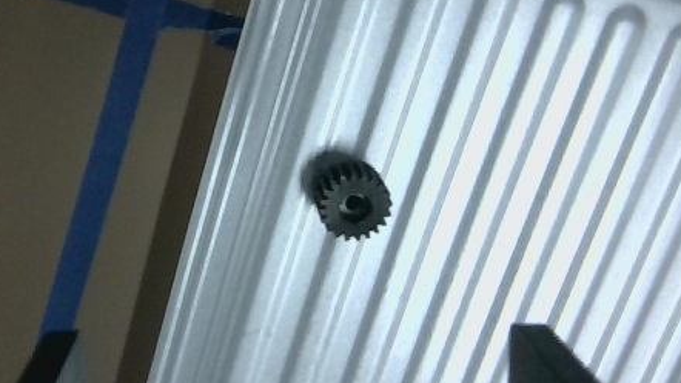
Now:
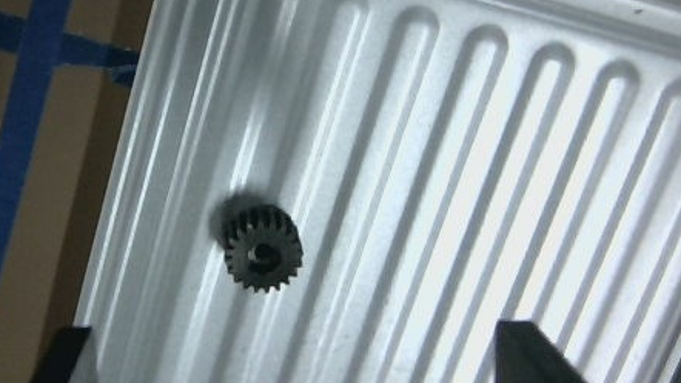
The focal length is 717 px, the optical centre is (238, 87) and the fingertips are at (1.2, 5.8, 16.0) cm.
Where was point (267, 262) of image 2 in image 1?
[357, 212]
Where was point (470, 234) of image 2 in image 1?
[544, 186]
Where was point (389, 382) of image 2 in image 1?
[463, 329]
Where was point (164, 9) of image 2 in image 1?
out of view
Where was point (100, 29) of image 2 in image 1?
out of view
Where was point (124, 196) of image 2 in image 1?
[225, 152]
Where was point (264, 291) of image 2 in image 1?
[354, 239]
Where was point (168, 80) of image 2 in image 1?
[266, 43]
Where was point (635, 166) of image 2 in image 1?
out of view
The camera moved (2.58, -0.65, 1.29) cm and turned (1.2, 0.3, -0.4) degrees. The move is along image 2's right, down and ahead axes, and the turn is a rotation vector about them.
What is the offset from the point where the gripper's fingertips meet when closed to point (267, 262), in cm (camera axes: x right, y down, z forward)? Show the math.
Same point in image 1: (357, 212)
Lens distortion: small
Corrected for the turn = (357, 212) rotated by (-1.2, -0.3, 0.4) degrees = (353, 228)
Parallax in x = 353 - 267 = 86 px
Pixels from centre = 353 - 238 = 115 px
Depth = (focal length * move right - pixels from centre * move ahead) / parallax = (717 * 2.58 - 115 * 1.29) / 86 = (1849.86 - 148.35) / 86 = 1701.51 / 86 = 19.8 cm
Right of the camera = (x - centre x) * depth / focal length = (267 - 238) * 19.8 / 717 = 0.8 cm
Down from the camera = (y - centre y) * depth / focal length = (262 - 87) * 19.8 / 717 = 4.8 cm
Offset = (right, down, depth) - fingertips = (0.8, 4.8, 19.8) - (1.2, 5.8, 16.0) = (-0.4, -1.0, 3.8) cm
Between the fingers? no
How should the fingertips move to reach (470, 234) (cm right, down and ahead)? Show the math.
Same point in image 1: (544, 186)
Lens distortion: small
Corrected for the turn = (544, 186) rotated by (-1.2, -0.3, 0.4) degrees = (540, 203)
Parallax in x = 540 - 470 = 70 px
Pixels from centre = 540 - 238 = 302 px
Depth = (focal length * move right - pixels from centre * move ahead) / parallax = (717 * 2.58 - 302 * 1.29) / 70 = (1849.86 - 389.58) / 70 = 1460.28 / 70 = 20.9 cm
Right of the camera = (x - centre x) * depth / focal length = (470 - 238) * 20.9 / 717 = 6.8 cm
Down from the camera = (y - centre y) * depth / focal length = (234 - 87) * 20.9 / 717 = 4.3 cm
Offset = (right, down, depth) - fingertips = (6.8, 4.3, 20.9) - (1.2, 5.8, 16.0) = (5.6, -1.5, 4.9) cm
Between the fingers? no
